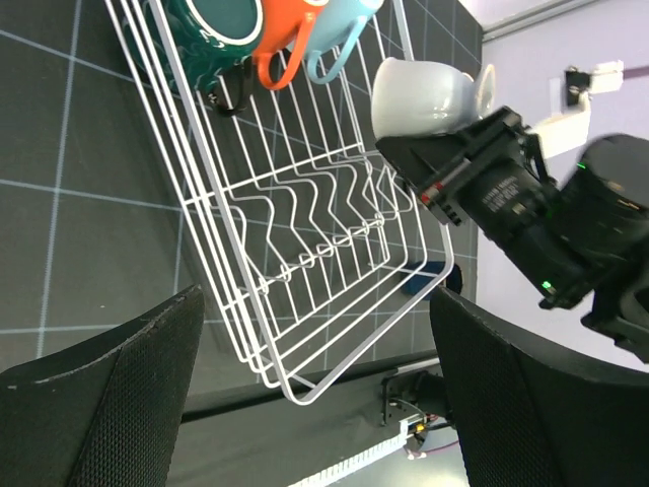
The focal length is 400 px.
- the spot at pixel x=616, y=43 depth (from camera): 764mm.
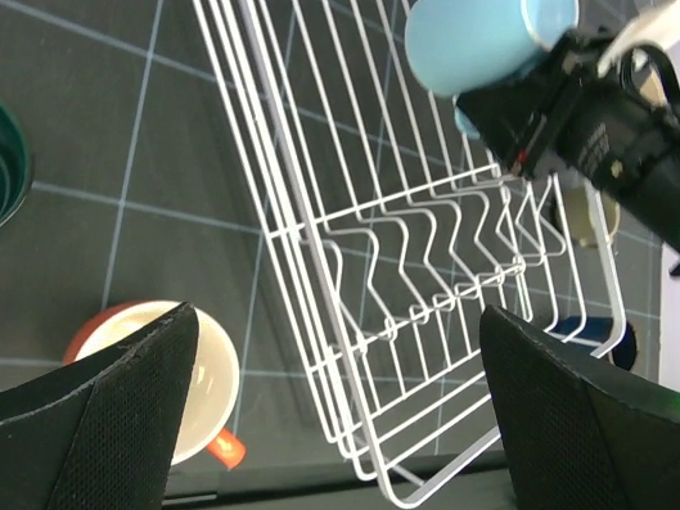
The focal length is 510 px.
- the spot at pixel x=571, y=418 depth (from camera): 89mm.
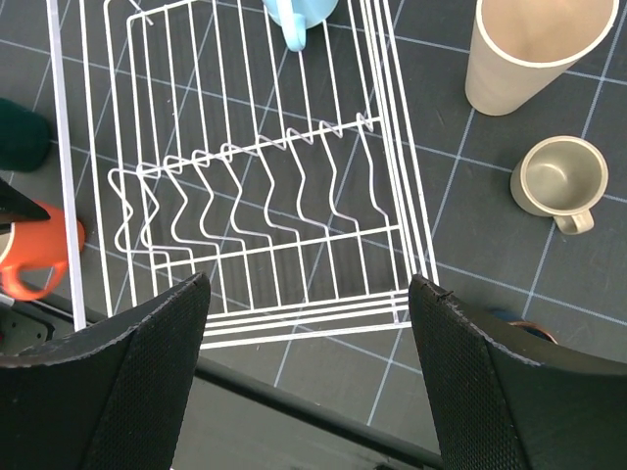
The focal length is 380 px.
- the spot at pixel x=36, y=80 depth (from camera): 498mm.
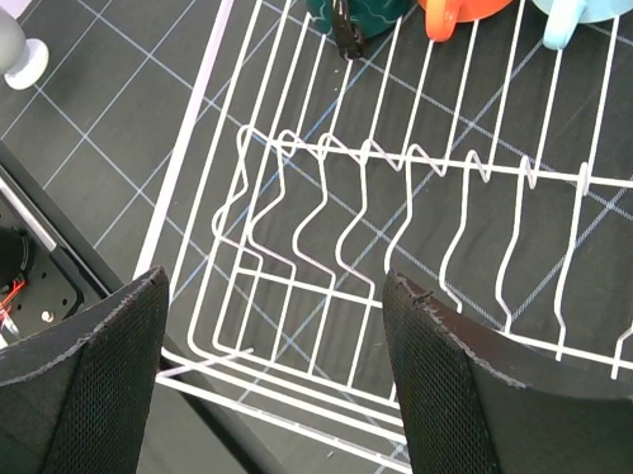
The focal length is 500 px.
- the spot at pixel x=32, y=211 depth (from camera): 501mm.
